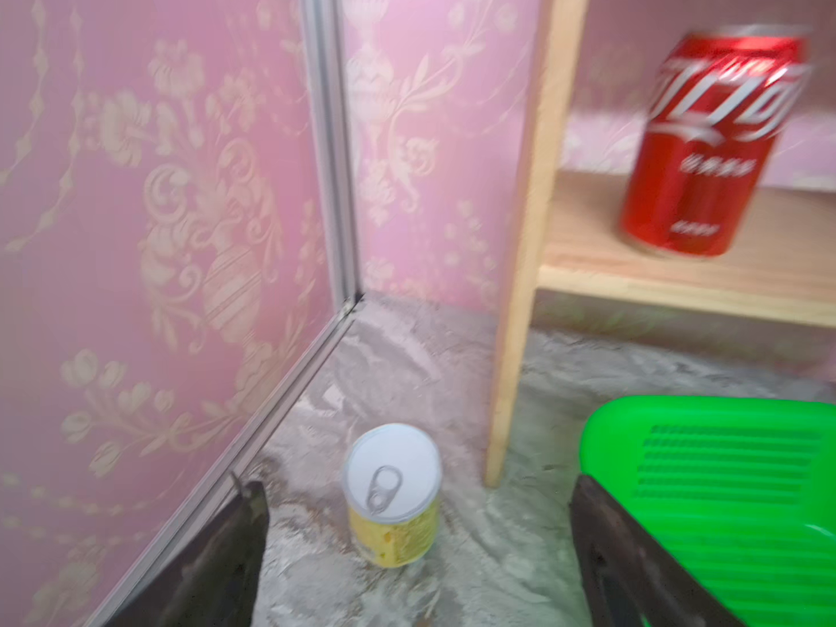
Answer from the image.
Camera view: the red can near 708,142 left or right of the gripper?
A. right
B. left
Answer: A.
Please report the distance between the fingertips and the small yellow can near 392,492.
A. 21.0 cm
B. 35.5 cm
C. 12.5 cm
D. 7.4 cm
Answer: A.
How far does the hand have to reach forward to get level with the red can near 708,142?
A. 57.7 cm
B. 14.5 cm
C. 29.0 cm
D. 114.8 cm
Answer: B.
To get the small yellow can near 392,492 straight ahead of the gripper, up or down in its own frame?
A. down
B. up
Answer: A.
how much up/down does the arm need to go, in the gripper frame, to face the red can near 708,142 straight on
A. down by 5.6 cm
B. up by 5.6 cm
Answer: B.
